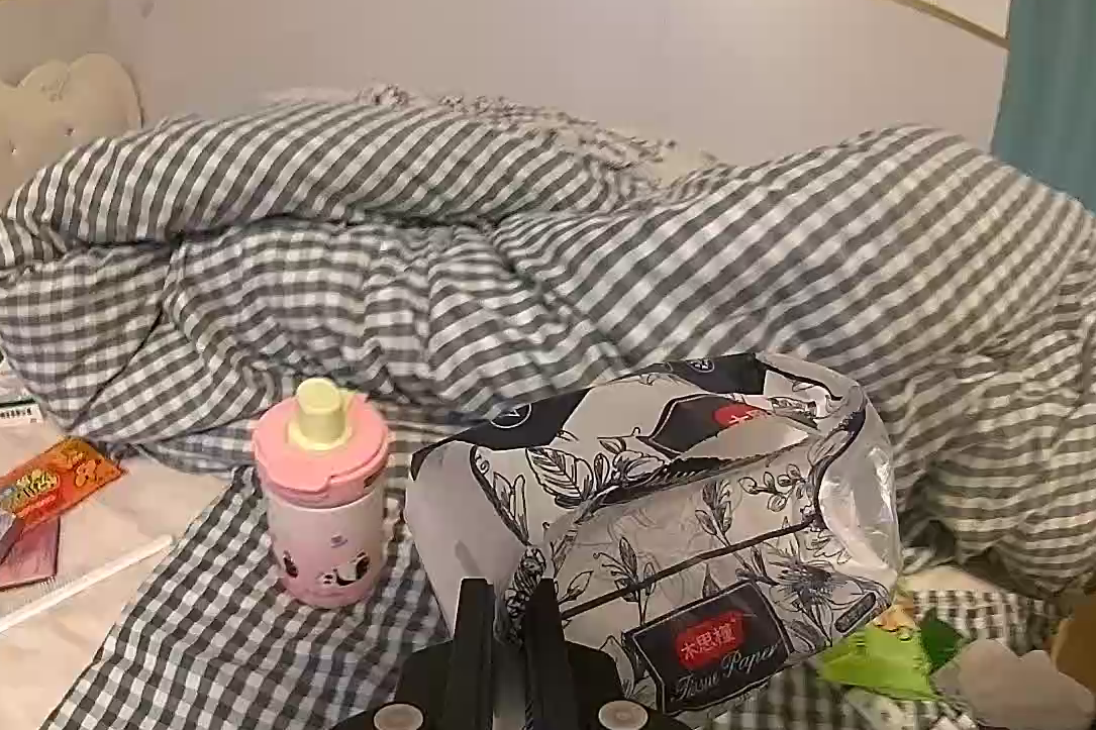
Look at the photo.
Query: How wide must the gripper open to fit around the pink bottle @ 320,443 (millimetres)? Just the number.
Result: 72
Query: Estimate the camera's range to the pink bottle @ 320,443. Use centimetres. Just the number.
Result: 35.1
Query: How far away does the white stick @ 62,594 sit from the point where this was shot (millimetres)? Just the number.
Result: 383
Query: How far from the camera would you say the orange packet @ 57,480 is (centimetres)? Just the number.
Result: 47.8
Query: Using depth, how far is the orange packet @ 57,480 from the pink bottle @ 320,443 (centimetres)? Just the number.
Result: 34.1
